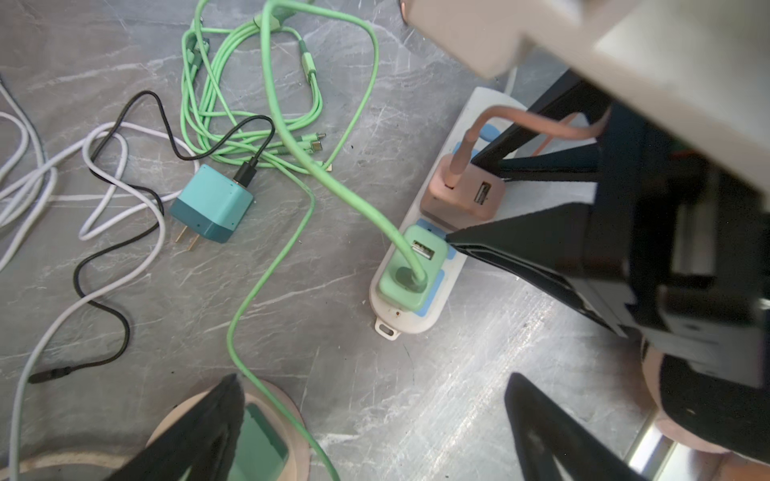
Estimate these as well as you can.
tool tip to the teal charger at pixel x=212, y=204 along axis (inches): 5
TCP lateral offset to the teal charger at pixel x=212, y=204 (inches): left: 5
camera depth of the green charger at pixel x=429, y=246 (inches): 6
